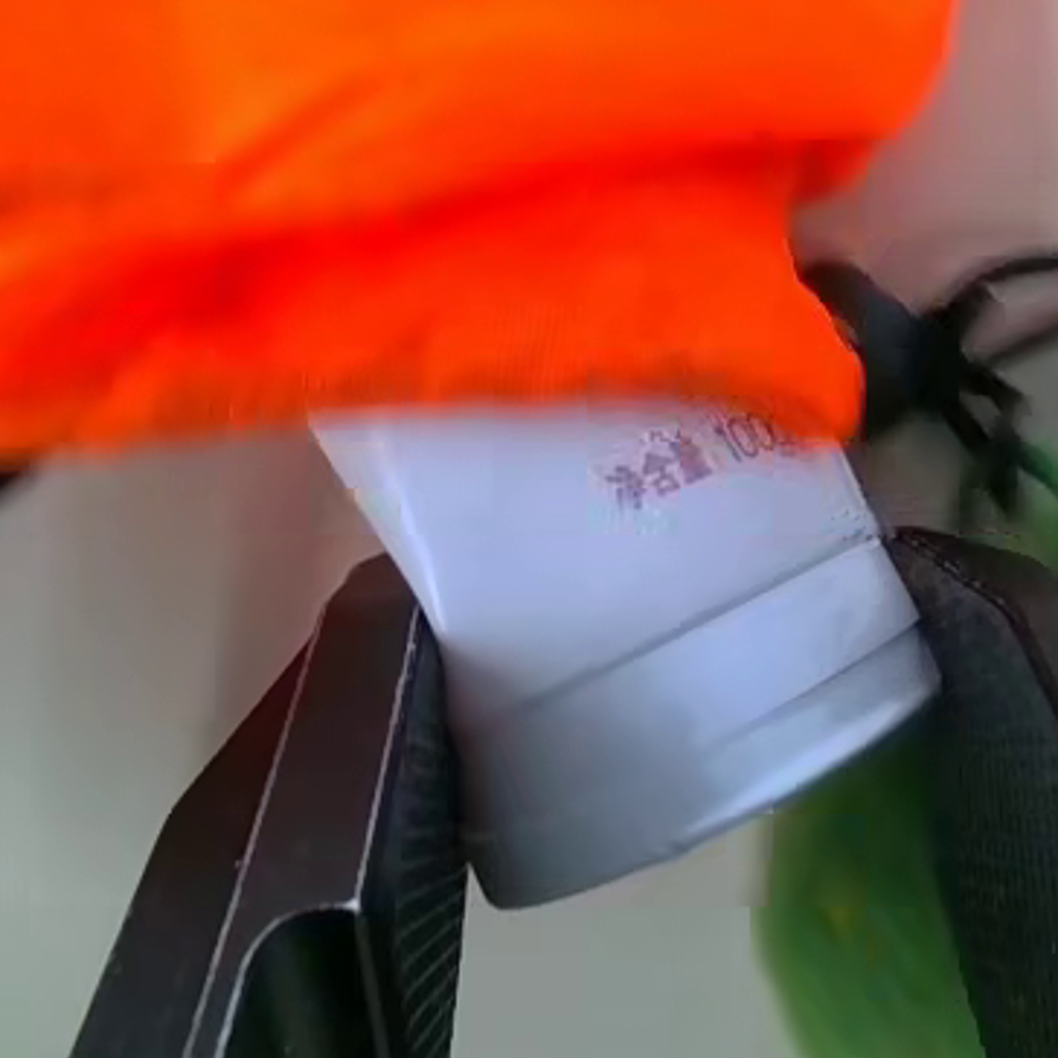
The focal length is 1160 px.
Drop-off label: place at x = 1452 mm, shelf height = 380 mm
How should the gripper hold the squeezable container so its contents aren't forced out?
Gently, by the rigid cap end
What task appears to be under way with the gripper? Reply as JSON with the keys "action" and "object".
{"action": "gripping", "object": "white tube"}
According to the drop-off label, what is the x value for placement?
The x value for placement is 1452 mm.
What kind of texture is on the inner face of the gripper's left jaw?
Fine ridged lines
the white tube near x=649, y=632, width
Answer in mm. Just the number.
33
